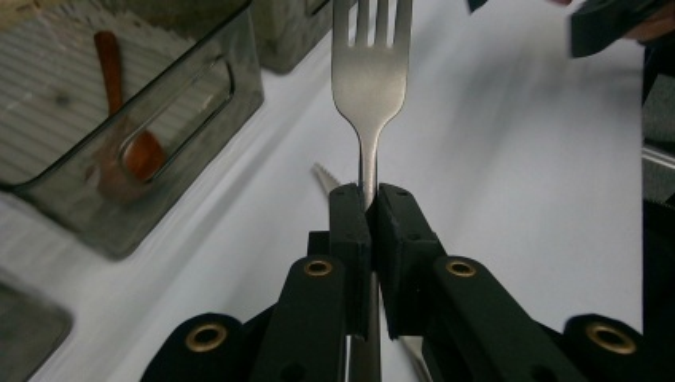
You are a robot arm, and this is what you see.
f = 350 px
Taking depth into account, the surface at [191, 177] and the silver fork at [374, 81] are 15.9 cm apart.
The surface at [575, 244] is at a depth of 20.8 cm.
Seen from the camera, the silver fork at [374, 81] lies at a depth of 9.4 cm.
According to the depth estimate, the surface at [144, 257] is 19.2 cm from the camera.
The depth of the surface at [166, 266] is 19.0 cm.
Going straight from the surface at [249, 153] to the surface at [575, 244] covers 21.3 cm.
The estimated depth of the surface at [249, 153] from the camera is 23.3 cm.
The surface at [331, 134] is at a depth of 24.5 cm.
